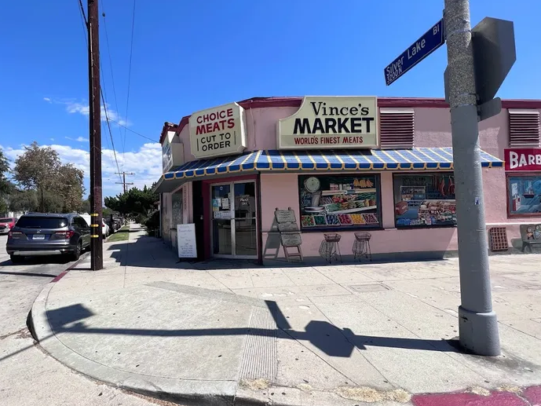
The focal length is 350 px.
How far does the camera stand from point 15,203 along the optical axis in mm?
46339

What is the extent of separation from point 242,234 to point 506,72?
7658 mm

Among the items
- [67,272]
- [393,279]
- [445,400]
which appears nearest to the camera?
[445,400]

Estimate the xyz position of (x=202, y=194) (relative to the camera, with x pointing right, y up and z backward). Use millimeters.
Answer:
(-2128, 267, -10723)

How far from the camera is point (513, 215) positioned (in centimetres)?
1099

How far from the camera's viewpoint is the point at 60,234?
430 inches

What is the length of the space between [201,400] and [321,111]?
8.34m

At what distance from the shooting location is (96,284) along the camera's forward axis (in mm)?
7392

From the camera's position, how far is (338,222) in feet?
32.6

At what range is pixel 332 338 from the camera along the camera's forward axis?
4311 mm

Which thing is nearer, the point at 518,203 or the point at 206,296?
the point at 206,296

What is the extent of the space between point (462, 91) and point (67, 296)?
7223mm

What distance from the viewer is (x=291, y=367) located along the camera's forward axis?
140 inches

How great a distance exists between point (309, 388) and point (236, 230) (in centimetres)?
739

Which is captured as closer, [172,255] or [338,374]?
[338,374]

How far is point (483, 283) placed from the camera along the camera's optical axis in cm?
395

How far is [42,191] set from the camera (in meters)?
43.7

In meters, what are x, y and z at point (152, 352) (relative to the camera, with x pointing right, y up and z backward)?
(-1.39, -1.75, -3.97)

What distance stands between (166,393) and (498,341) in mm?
3489

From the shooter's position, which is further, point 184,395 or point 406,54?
point 406,54

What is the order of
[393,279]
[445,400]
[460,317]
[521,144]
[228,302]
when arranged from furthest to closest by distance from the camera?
[521,144] → [393,279] → [228,302] → [460,317] → [445,400]

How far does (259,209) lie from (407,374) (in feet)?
21.8

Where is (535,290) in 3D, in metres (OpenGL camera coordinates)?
(4.78, -1.58, -6.48)
